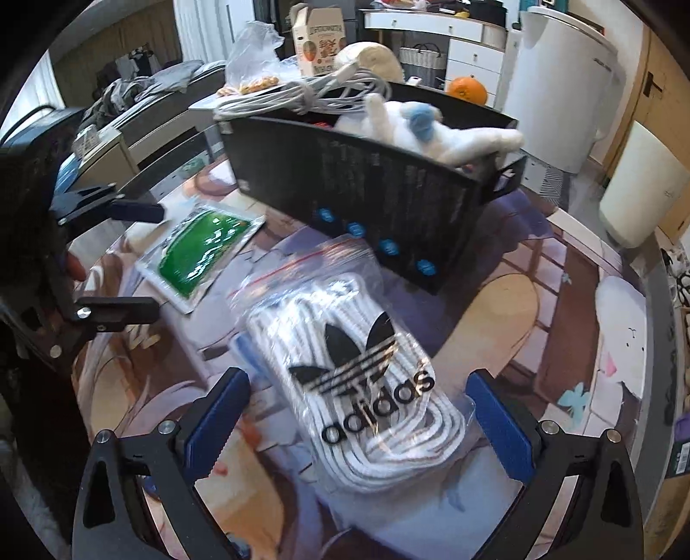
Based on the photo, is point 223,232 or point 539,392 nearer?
point 539,392

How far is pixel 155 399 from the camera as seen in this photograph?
10.6 centimetres

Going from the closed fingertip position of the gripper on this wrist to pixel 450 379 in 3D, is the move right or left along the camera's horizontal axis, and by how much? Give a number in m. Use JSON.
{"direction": "right", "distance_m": 0.043}

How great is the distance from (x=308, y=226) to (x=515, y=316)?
0.457 ft

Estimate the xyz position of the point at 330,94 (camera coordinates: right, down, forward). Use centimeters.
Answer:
(-2.5, -18.5, 18.6)

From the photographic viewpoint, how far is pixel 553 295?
0.457 feet

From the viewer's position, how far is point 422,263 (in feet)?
0.41

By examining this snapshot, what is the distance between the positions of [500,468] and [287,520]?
0.324ft

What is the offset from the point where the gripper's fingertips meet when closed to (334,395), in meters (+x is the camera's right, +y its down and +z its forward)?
(-0.010, -0.001, -0.037)

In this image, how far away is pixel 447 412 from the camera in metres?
0.09

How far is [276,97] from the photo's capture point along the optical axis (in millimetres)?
123

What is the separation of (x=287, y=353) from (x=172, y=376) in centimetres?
7.6

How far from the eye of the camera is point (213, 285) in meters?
0.14

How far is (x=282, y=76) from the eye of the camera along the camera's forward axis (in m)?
0.77

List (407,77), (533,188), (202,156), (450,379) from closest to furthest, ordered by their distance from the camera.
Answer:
(450,379)
(533,188)
(202,156)
(407,77)

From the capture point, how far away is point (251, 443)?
3.94 inches

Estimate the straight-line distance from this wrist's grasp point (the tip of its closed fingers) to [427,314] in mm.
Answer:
45

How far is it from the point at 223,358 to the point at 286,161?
111 millimetres

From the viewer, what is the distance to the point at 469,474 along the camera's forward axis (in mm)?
92

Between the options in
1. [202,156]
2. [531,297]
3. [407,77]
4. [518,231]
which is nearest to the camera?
[531,297]

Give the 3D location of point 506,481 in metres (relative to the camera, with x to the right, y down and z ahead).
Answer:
(0.070, 0.086, 0.087)

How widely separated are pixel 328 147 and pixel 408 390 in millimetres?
106

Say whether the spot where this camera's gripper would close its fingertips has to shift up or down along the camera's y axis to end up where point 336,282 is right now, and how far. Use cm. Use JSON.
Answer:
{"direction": "up", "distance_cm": 4.4}

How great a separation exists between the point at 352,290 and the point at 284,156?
0.08 metres

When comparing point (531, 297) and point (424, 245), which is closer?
point (424, 245)

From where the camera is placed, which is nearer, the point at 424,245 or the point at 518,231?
the point at 424,245

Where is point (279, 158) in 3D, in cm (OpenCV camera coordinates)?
(-4.4, -7.9, 12.9)
